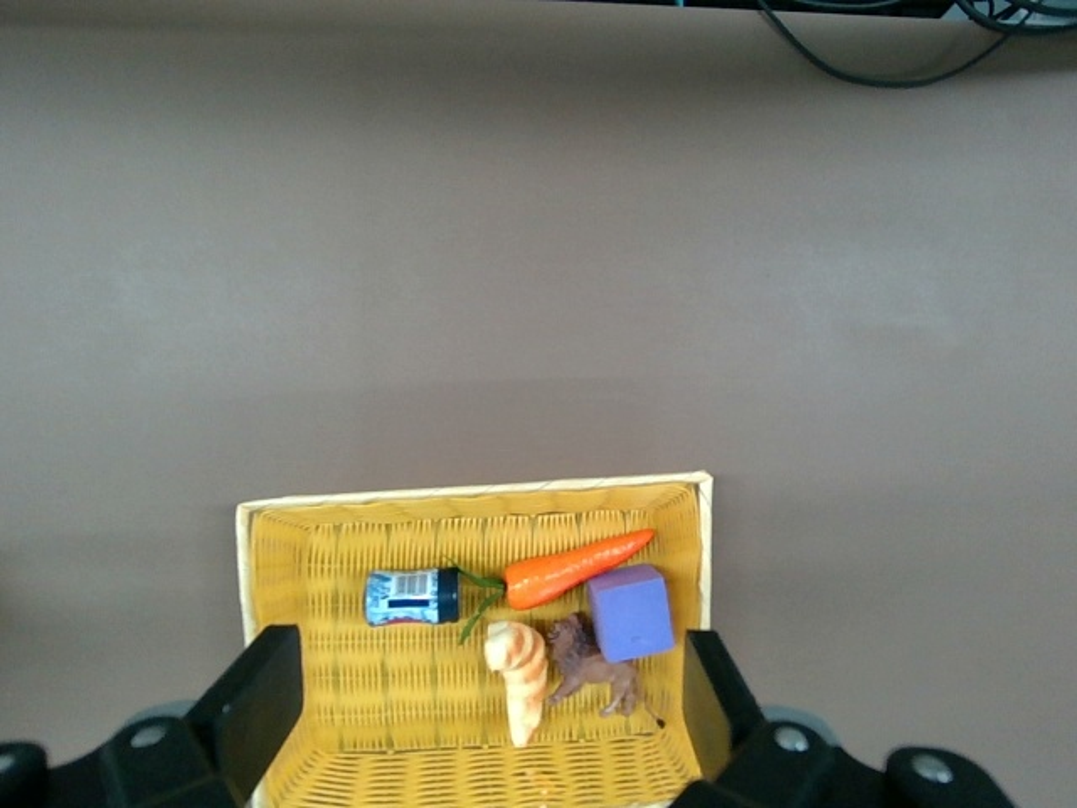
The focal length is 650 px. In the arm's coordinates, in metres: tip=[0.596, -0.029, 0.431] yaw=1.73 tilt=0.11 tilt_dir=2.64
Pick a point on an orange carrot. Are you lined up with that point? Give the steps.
Orange carrot: pixel (541, 579)
Where the gripper would land: (494, 459)
Error right in the image ≈ 0.037 m
Error up in the image ≈ -0.102 m
Image right, in the arm's axes = (cos(yaw), sin(yaw)) = (cos(1.73), sin(1.73)) = (-0.159, 0.987)
Image up, in the arm's axes = (-sin(yaw), cos(yaw)) = (-0.987, -0.159)
Move = error right × image right + error up × image up = 0.037 × (-0.159, 0.987) + (-0.102) × (-0.987, -0.159) = (0.095, 0.053) m
Target = tip + move = (0.596, -0.029) + (0.095, 0.053) = (0.691, 0.024) m
Length of the move = √(0.095² + 0.053²) = 0.109 m
Lined up (within 0.02 m)? 0.109 ≥ 0.02, so no
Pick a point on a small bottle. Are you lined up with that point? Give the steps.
Small bottle: pixel (416, 596)
Where the gripper would land: (494, 459)
Error right in the image ≈ -0.068 m
Error up in the image ≈ -0.110 m
Image right, in the arm's axes = (cos(yaw), sin(yaw)) = (cos(1.73), sin(1.73)) = (-0.159, 0.987)
Image up, in the arm's axes = (-sin(yaw), cos(yaw)) = (-0.987, -0.159)
Move = error right × image right + error up × image up = -0.068 × (-0.159, 0.987) + (-0.110) × (-0.987, -0.159) = (0.119, -0.050) m
Target = tip + move = (0.596, -0.029) + (0.119, -0.050) = (0.715, -0.079) m
Length of the move = √(0.119² + (-0.050)²) = 0.129 m
Lined up (within 0.02 m)? 0.129 ≥ 0.02, so no
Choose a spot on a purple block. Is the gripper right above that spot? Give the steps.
Purple block: pixel (630, 601)
Where the gripper would land: (494, 459)
Error right in the image ≈ 0.112 m
Error up in the image ≈ -0.118 m
Image right, in the arm's axes = (cos(yaw), sin(yaw)) = (cos(1.73), sin(1.73)) = (-0.159, 0.987)
Image up, in the arm's axes = (-sin(yaw), cos(yaw)) = (-0.987, -0.159)
Move = error right × image right + error up × image up = 0.112 × (-0.159, 0.987) + (-0.118) × (-0.987, -0.159) = (0.099, 0.129) m
Target = tip + move = (0.596, -0.029) + (0.099, 0.129) = (0.695, 0.100) m
Length of the move = √(0.099² + 0.129²) = 0.163 m
Lined up (within 0.02 m)? 0.163 ≥ 0.02, so no
